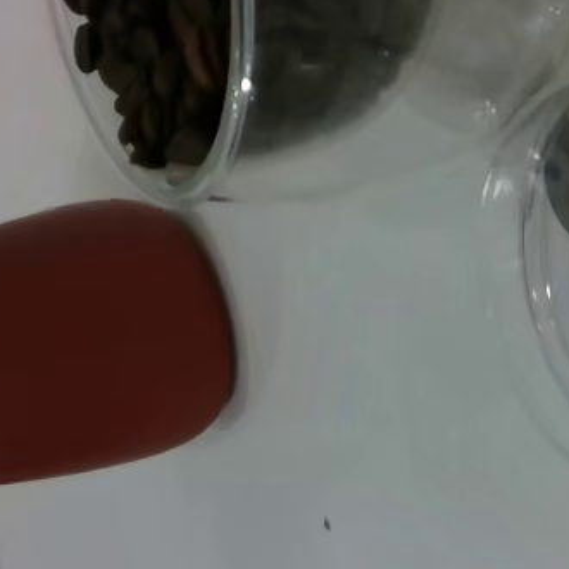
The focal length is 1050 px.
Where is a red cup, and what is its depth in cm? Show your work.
Position in the image: (73, 328)
Opposite edges: (42, 215), (111, 464)
Size in the image = √((111 - 42)² + (464 - 215)²) = 258 px
True size ≈ 8.8 cm
Depth = focal length · true size / size in the image = 1050 · 8.8 / 258 = 35.8 cm
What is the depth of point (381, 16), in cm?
16.3
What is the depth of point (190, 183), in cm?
17.9
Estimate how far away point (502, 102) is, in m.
0.223
